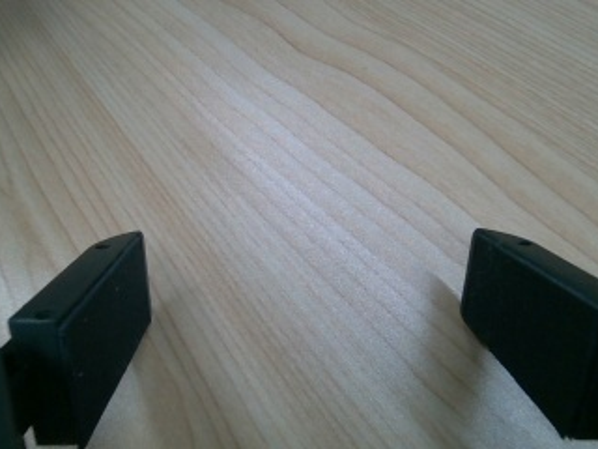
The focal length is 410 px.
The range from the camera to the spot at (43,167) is 0.118 m.
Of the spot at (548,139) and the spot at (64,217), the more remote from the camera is the spot at (548,139).
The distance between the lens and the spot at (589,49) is 0.158 m.
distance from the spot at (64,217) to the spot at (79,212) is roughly 0.004 m
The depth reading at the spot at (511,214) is 0.121 m.
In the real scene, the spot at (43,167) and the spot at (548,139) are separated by 0.159 m, point to point.
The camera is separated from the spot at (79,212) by 0.112 m.
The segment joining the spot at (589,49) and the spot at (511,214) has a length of 0.086 m.
